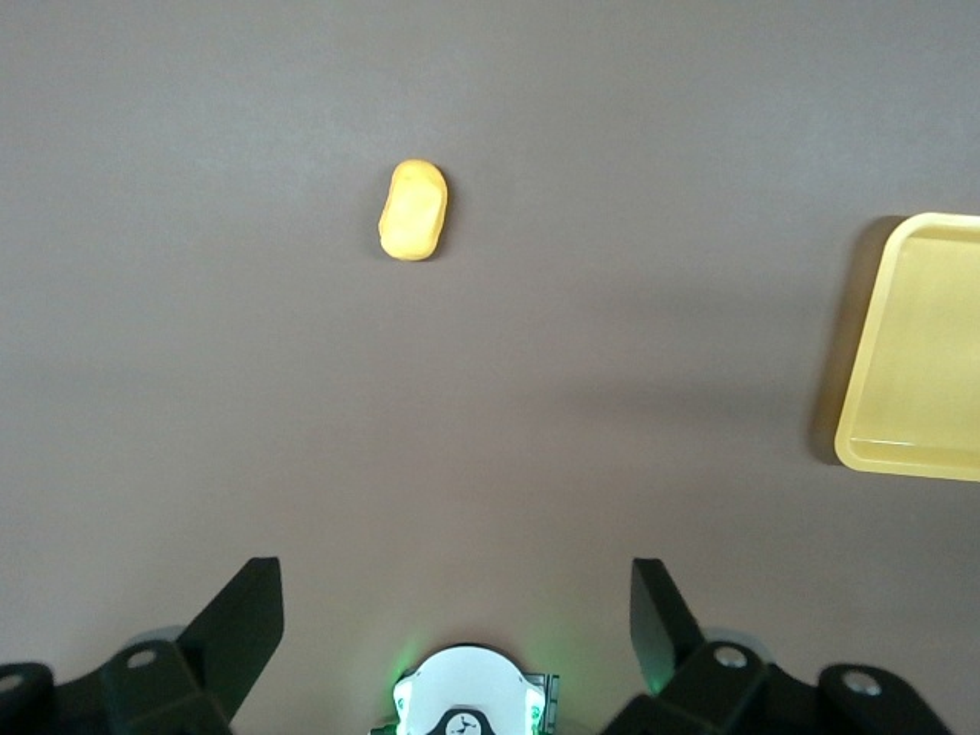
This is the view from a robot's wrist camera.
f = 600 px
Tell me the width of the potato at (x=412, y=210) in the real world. 5.7 cm
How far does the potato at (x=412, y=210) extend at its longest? 9.4 cm
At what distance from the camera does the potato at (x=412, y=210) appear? 54.3 cm
